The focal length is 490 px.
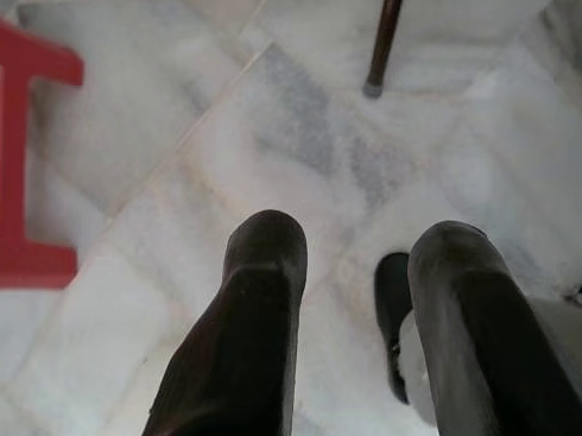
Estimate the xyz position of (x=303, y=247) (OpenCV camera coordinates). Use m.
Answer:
(0.003, 0.007, 0.105)

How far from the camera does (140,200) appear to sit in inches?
27.18

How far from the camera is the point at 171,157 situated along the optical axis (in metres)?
0.684

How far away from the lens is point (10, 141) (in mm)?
594

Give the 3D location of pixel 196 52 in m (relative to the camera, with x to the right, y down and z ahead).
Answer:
(-0.131, -0.231, 0.681)

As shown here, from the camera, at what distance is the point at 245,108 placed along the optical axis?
0.669 metres

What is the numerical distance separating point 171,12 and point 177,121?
6.09 inches

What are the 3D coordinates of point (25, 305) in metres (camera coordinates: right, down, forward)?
(-0.377, 0.125, 0.711)

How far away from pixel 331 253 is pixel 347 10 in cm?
33.3

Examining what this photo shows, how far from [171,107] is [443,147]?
37.9 cm

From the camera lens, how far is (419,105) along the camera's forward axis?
0.633 m

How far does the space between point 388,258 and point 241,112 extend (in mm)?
284

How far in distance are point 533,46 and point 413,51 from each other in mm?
160

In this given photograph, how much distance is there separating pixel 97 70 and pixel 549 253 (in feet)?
2.197

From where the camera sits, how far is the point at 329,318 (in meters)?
0.641

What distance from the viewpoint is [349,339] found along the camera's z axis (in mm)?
636

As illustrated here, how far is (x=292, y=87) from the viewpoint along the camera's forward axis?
25.96 inches

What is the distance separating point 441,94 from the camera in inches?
24.79
